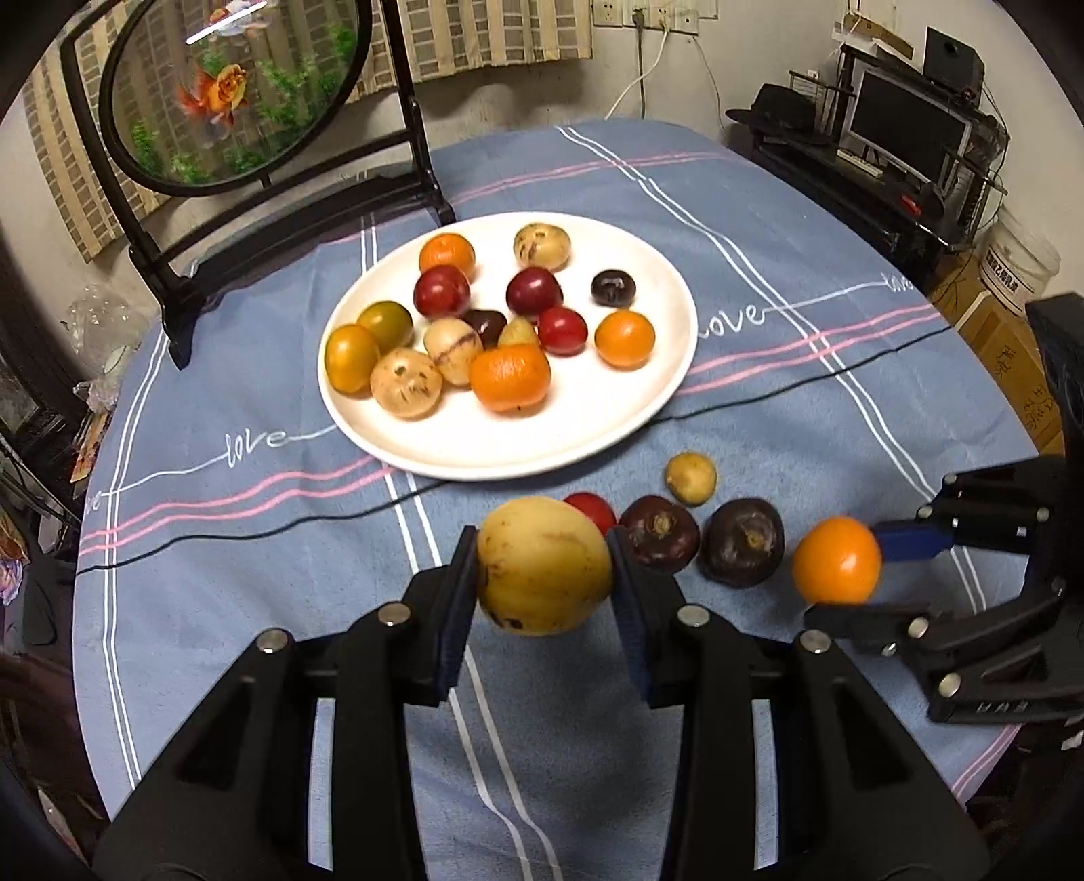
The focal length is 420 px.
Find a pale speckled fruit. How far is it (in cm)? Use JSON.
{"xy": [543, 558], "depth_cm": 9.5}
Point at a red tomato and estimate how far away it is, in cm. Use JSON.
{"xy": [562, 329], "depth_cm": 25.2}
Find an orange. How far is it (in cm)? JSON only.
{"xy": [837, 561], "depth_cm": 11.7}
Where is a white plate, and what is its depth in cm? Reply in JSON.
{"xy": [596, 405], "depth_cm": 24.6}
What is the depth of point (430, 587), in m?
0.091
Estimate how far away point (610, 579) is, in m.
0.104
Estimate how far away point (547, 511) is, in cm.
10.4
